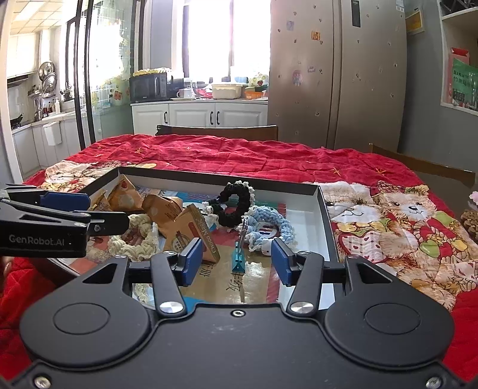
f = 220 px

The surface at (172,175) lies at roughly 322 millimeters from the camera.
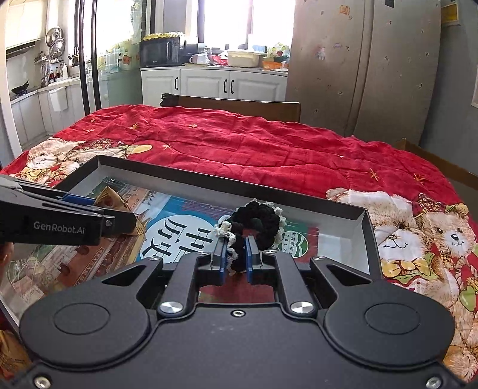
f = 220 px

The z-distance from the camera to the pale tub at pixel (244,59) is 1577 millimeters.
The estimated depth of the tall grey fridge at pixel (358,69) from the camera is 964 millimeters.
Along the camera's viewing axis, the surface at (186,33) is 1761 millimeters out.
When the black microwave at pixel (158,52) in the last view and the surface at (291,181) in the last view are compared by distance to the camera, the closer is the surface at (291,181) in the last view.
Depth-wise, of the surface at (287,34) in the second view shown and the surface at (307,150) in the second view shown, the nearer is the surface at (307,150) in the second view shown.
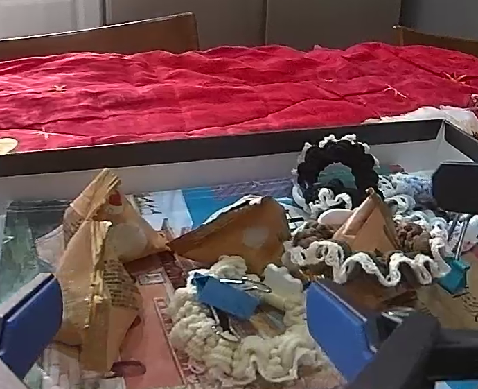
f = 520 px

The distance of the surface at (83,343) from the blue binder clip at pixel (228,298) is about 59 millimeters.
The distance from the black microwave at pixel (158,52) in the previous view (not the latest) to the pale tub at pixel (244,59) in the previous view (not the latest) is 773 millimeters.
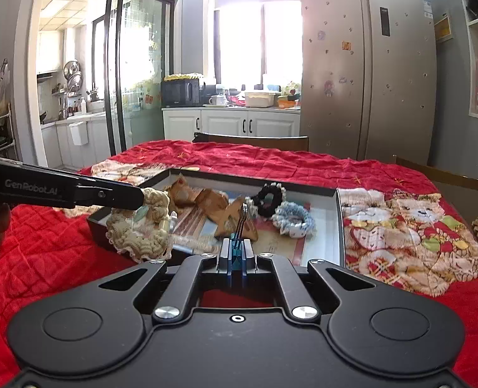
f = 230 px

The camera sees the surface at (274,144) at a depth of 879 millimeters.
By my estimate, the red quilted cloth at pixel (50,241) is 276 millimeters from the camera.
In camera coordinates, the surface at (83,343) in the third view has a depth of 183 millimeters.
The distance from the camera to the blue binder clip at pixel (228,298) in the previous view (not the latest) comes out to 204 millimeters.
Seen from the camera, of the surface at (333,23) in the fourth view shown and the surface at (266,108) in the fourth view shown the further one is the surface at (266,108) in the fourth view shown.
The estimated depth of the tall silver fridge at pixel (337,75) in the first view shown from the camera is 1121 millimeters.
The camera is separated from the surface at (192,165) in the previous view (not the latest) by 313 millimeters.
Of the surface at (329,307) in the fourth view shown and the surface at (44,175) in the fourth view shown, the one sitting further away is the surface at (44,175) in the fourth view shown.
